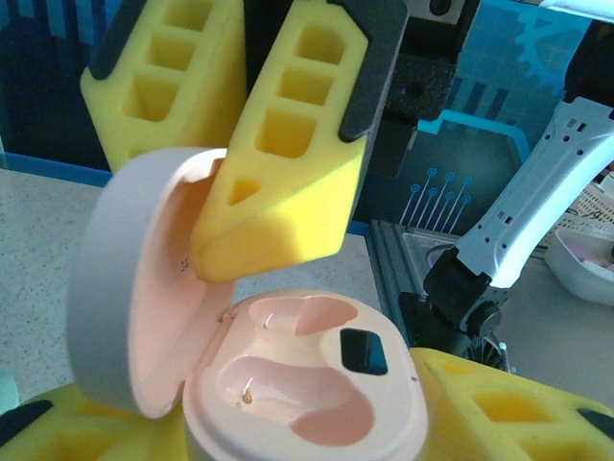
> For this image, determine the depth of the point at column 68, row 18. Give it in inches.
22.2 inches.
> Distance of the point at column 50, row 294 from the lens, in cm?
44.1 centimetres.
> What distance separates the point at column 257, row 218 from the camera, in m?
0.065 metres.
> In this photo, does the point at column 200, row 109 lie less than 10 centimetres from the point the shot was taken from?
Yes.
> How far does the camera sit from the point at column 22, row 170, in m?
0.684 metres.
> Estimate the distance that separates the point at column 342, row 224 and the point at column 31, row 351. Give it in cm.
43.5 centimetres.
